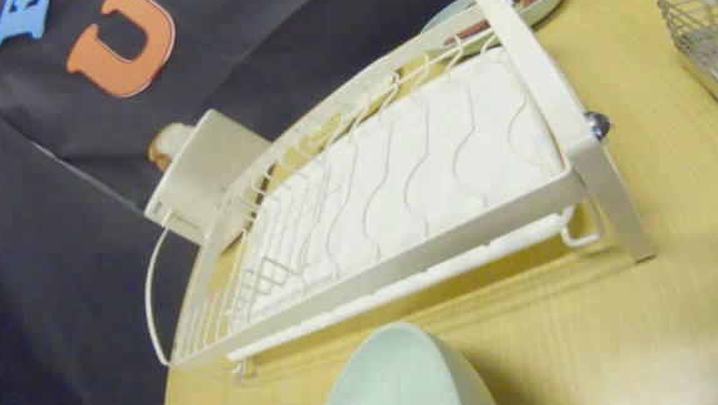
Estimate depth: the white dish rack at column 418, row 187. 0.308 m
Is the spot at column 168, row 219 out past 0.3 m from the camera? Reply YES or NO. YES
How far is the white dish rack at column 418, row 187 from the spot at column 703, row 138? 0.206 m
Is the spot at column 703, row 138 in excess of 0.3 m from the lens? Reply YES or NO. NO
